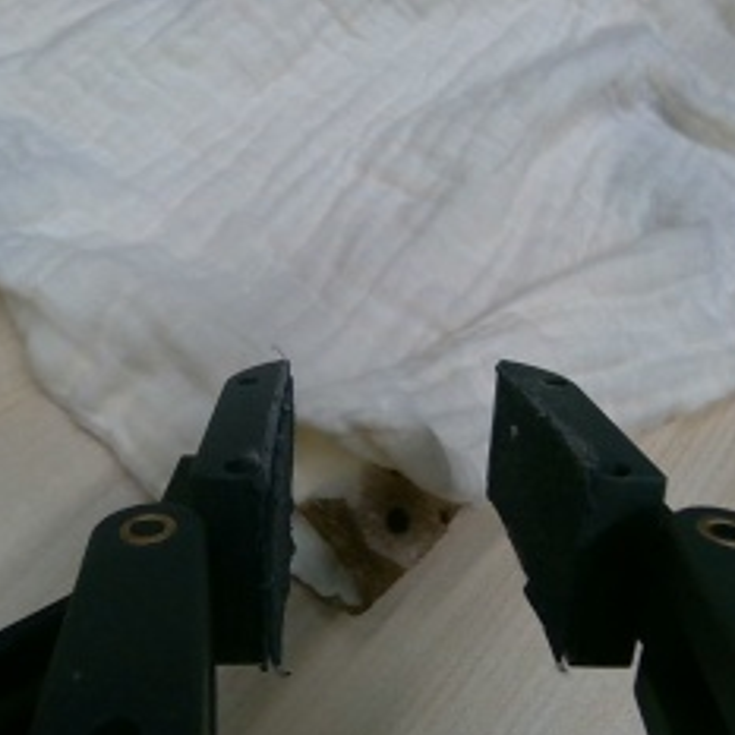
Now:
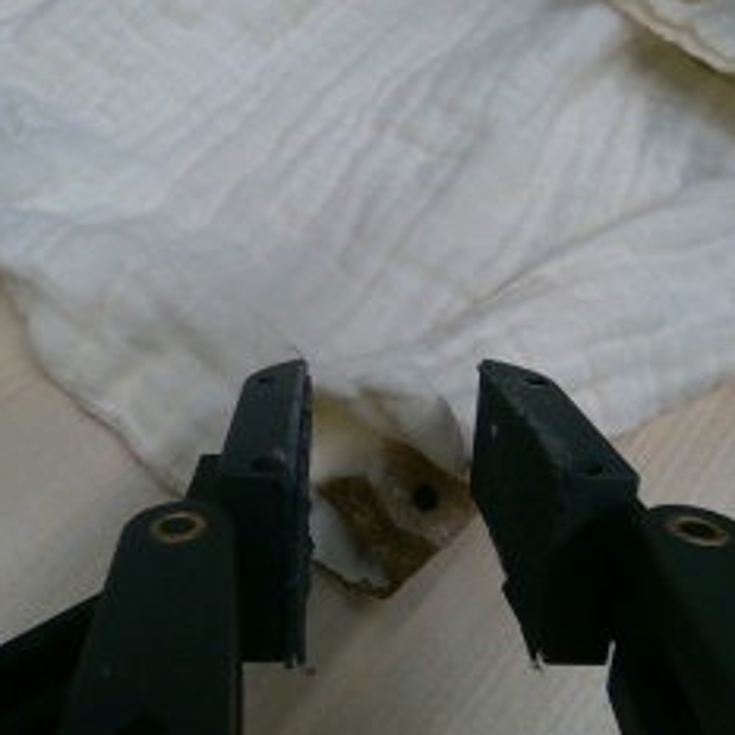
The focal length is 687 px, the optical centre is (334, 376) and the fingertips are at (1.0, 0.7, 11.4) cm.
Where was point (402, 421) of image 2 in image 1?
[383, 443]
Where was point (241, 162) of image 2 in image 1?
[233, 196]
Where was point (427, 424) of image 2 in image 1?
[409, 445]
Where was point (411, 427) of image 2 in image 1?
[393, 448]
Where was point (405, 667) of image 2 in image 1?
[371, 674]
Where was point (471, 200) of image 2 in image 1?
[446, 240]
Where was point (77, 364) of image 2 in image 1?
[73, 380]
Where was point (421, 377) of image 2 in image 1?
[404, 400]
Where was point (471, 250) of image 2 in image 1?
[445, 287]
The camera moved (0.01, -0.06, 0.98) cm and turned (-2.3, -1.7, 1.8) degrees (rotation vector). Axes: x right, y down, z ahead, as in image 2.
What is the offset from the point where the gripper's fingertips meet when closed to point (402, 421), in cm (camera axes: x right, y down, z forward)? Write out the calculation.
In image 1: (383, 443)
Lens distortion: small
Without the rotation = (383, 443) rotated by (2.3, 1.7, -1.8) degrees = (405, 414)
Shift in y = 414 - 421 = -7 px, too small to triangulate
Depth ~ 11.4 cm
Right of the camera = (x - centre x) * depth / focal length = (402 - 334) * 11.4 / 687 = 1.1 cm
Down from the camera = (y - centre y) * depth / focal length = (421 - 376) * 11.4 / 687 = 0.7 cm
From the fingertips = (right, down, depth) - fingertips = (1.1, 0.7, 11.4) - (1.0, 0.7, 11.4) = (0.1, 0.0, 0.0) cm
If I closed now, would that point be between the fingertips? yes
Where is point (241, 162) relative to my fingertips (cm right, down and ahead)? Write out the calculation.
In image 1: (233, 196)
Lens distortion: small
Without the rotation = (233, 196) rotated by (2.3, 1.7, -1.8) degrees = (247, 170)
Shift in y = 170 - 162 = 8 px, too small to triangulate
Depth ~ 16.8 cm
Right of the camera = (x - centre x) * depth / focal length = (241 - 334) * 16.8 / 687 = -2.3 cm
Down from the camera = (y - centre y) * depth / focal length = (162 - 376) * 16.8 / 687 = -5.2 cm
From the fingertips = (right, down, depth) - fingertips = (-2.3, -5.2, 16.8) - (1.0, 0.7, 11.4) = (-3.3, -5.9, 5.4) cm
If I closed now, would that point be between the fingertips? no
